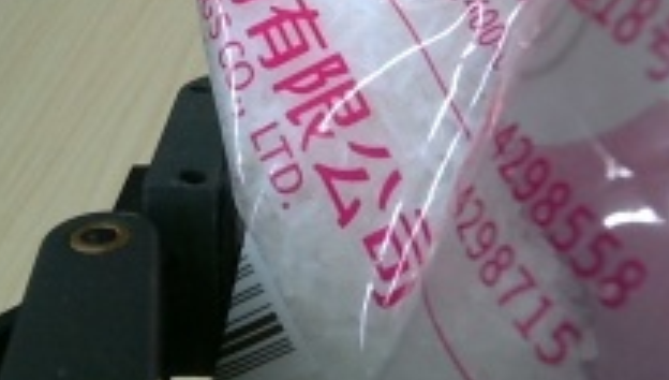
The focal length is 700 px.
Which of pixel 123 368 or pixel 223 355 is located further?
pixel 223 355

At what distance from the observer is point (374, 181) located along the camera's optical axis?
0.081m

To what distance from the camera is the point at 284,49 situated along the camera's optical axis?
0.087 m

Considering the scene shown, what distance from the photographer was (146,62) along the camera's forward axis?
30.7cm

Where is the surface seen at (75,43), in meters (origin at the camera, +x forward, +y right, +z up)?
(0.353, -0.135, 0.076)

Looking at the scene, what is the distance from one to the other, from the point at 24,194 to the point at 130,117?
0.239 ft

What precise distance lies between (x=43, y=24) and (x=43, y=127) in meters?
0.079

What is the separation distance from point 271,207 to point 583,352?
3.8 centimetres

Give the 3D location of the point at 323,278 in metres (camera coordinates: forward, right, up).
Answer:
(0.080, -0.001, -0.010)

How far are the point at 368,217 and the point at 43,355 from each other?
3.7 centimetres

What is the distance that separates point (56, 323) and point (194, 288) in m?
0.024

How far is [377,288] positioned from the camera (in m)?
0.079

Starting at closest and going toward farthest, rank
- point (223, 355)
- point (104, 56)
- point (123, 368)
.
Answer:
point (123, 368) → point (223, 355) → point (104, 56)

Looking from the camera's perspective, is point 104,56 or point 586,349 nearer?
point 586,349

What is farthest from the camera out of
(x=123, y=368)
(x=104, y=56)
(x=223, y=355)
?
(x=104, y=56)

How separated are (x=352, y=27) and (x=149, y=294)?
0.042 metres

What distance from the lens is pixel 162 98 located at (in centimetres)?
29.0

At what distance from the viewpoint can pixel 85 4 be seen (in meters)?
0.363

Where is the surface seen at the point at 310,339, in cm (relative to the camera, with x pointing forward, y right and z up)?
(8.1, -0.3, -1.7)

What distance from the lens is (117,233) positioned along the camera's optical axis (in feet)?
0.243

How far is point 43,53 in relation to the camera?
37.0 centimetres

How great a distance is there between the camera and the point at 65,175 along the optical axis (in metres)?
0.312
